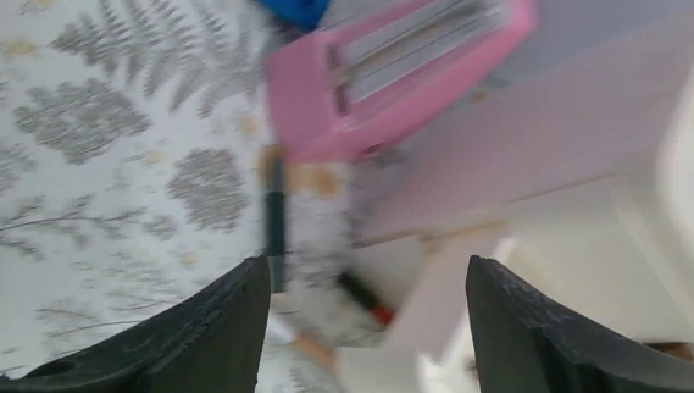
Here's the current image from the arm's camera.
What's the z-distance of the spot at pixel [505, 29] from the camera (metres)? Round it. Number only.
0.30
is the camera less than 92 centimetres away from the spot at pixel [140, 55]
Yes
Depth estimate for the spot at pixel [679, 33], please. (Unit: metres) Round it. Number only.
0.32
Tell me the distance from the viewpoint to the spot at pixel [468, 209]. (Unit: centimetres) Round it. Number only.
35
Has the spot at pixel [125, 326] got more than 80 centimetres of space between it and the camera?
No
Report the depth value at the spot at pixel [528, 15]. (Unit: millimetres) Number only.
311
